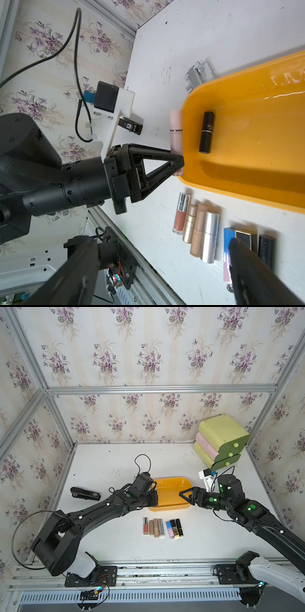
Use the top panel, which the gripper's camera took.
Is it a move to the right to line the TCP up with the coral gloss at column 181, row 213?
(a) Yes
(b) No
a
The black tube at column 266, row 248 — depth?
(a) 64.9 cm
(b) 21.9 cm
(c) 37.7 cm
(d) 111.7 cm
b
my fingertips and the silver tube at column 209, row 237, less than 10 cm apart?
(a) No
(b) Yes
a
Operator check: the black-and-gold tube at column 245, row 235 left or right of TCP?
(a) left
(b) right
b
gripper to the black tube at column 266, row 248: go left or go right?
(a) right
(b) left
a
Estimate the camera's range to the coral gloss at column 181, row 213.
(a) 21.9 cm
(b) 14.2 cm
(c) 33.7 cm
c
